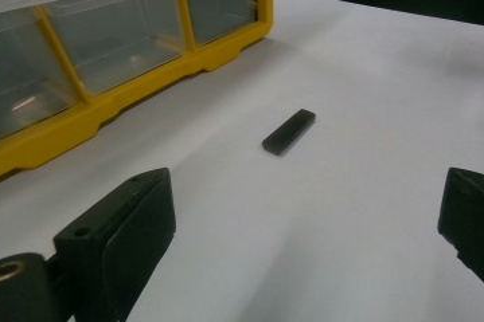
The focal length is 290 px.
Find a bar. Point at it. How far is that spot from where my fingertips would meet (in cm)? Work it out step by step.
Where the fingertips would meet: at (300, 180), depth ≈ 11.4 cm
Bar: at (289, 132), depth ≈ 25.1 cm
Forward = object depth − fingertip depth = 25.1 − 11.4 = 13.7 cm
Right of the fingertips ≈ 0.2 cm
Down from the fingertips ≈ -3.2 cm
Total distance = √(forward² + right² + down²) = √(13.7² + 0.2² + (-3.2)²) = 14.1 cm
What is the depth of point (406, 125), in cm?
27.3
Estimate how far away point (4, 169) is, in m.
0.20
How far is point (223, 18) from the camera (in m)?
0.34
